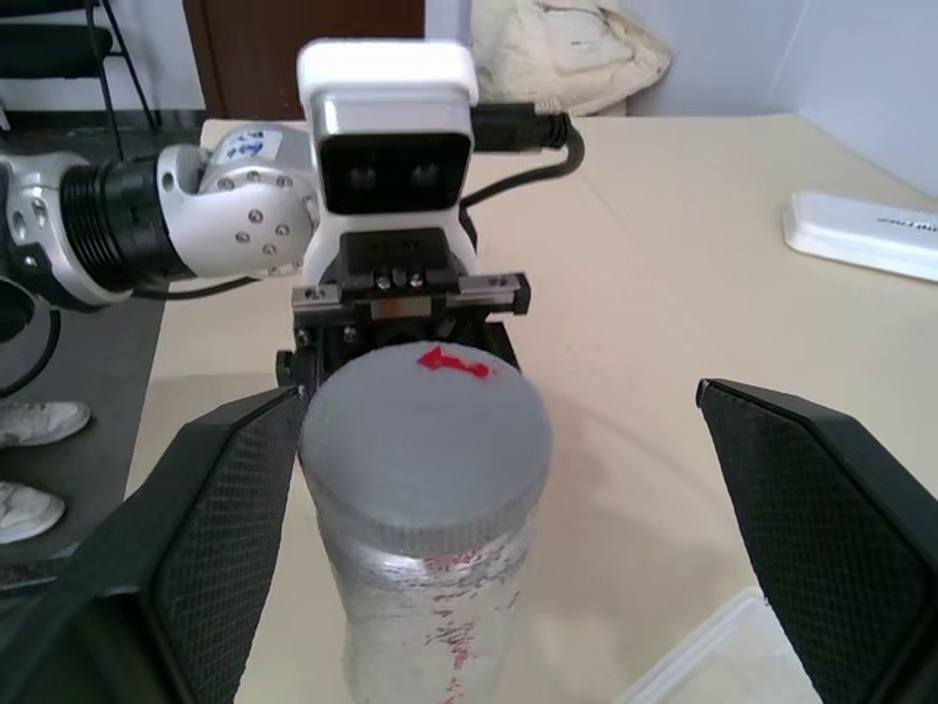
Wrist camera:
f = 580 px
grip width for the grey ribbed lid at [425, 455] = 2 in
